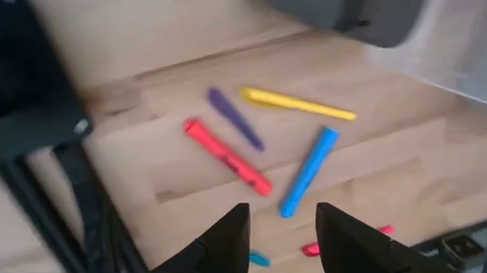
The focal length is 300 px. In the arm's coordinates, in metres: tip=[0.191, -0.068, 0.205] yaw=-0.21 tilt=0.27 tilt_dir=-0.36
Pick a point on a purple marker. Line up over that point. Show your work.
Purple marker: pixel (220, 103)
Where the gripper would land: (212, 108)
Offset right in the image ≈ 0.008 m
Offset up in the image ≈ 0.005 m
Image right, in the arm's axes = (cos(yaw), sin(yaw)) = (cos(-0.21), sin(-0.21)) = (0.978, -0.208)
Image up, in the arm's axes = (-sin(yaw), cos(yaw)) = (0.208, 0.978)
Move = offset right · image right + offset up · image up = 0.008 · (0.978, -0.208) + 0.005 · (0.208, 0.978) = (0.009, 0.003) m
Goal = tip + move = (0.191, -0.068) + (0.009, 0.003) = (0.200, -0.065) m
Distance to move = √(0.009² + 0.003²) = 0.009 m
Lined up before the move (within 0.02 m)? 0.009 < 0.02, so yes
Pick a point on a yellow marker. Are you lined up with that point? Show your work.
Yellow marker: pixel (260, 96)
Where the gripper would land: (212, 108)
Offset right in the image ≈ 0.050 m
Offset up in the image ≈ 0.011 m
Image right, in the arm's axes = (cos(yaw), sin(yaw)) = (cos(-0.21), sin(-0.21)) = (0.978, -0.208)
Image up, in the arm's axes = (-sin(yaw), cos(yaw)) = (0.208, 0.978)
Move = offset right · image right + offset up · image up = 0.050 · (0.978, -0.208) + 0.011 · (0.208, 0.978) = (0.051, 0.000) m
Goal = tip + move = (0.191, -0.068) + (0.051, 0.000) = (0.242, -0.068) m
Distance to move = √(0.051² + 0.000²) = 0.051 m
Lined up (within 0.02 m)? 0.051 ≥ 0.02, so no
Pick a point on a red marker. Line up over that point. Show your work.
Red marker: pixel (195, 129)
Where the gripper would land: (212, 108)
Offset right in the image ≈ -0.018 m
Offset up in the image ≈ -0.019 m
Image right, in the arm's axes = (cos(yaw), sin(yaw)) = (cos(-0.21), sin(-0.21)) = (0.978, -0.208)
Image up, in the arm's axes = (-sin(yaw), cos(yaw)) = (0.208, 0.978)
Move = offset right · image right + offset up · image up = -0.018 · (0.978, -0.208) + (-0.019) · (0.208, 0.978) = (-0.022, -0.015) m
Goal = tip + move = (0.191, -0.068) + (-0.022, -0.015) = (0.169, -0.083) m
Distance to move = √((-0.022)² + (-0.015)²) = 0.027 m
Lined up before the move (within 0.02 m)? 0.027 ≥ 0.02, so no
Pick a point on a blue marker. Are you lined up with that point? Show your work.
Blue marker: pixel (330, 135)
Where the gripper would land: (212, 108)
Offset right in the image ≈ 0.127 m
Offset up in the image ≈ -0.034 m
Image right, in the arm's axes = (cos(yaw), sin(yaw)) = (cos(-0.21), sin(-0.21)) = (0.978, -0.208)
Image up, in the arm's axes = (-sin(yaw), cos(yaw)) = (0.208, 0.978)
Move = offset right · image right + offset up · image up = 0.127 · (0.978, -0.208) + (-0.034) · (0.208, 0.978) = (0.117, -0.060) m
Goal = tip + move = (0.191, -0.068) + (0.117, -0.060) = (0.308, -0.128) m
Distance to move = √(0.117² + (-0.060)²) = 0.131 m
Lined up (within 0.02 m)? 0.131 ≥ 0.02, so no
